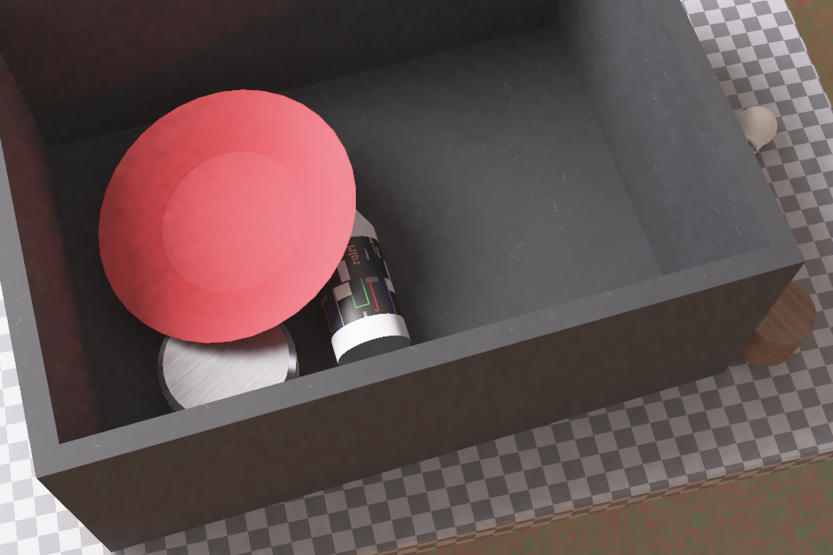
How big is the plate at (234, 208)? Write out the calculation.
Physical size: about 16.9 cm
Edges: (131, 312), (323, 120)
Size in the image = sqrt((323 - 131)^2 + (312 - 120)^2) = 272 px
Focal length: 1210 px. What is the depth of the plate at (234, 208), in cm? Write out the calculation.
Depth = focal length * physical size / size in the image = 1210 * 16.9 / 272 = 75.2 cm
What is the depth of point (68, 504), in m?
0.622
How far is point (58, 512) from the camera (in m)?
0.737
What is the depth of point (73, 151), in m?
0.838
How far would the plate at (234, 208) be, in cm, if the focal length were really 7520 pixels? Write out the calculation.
Depth = focal length * physical size / size in the image = 7520 * 16.9 / 272 = 467.2 cm
